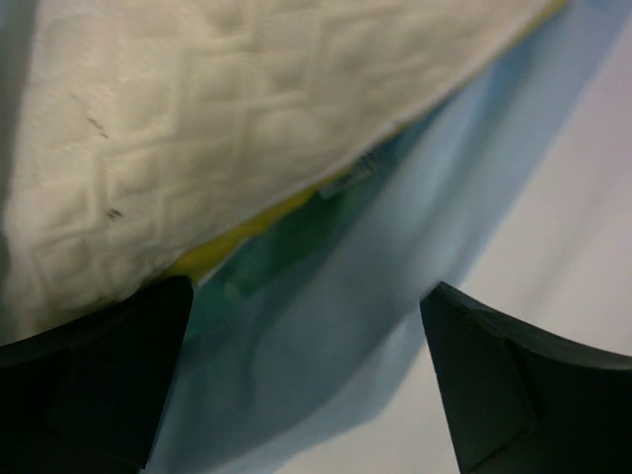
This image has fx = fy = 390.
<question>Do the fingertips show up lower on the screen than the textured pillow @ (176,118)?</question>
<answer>yes</answer>
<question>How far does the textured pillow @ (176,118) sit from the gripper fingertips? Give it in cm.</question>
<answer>8.6</answer>
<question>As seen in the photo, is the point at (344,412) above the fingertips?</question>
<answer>no</answer>
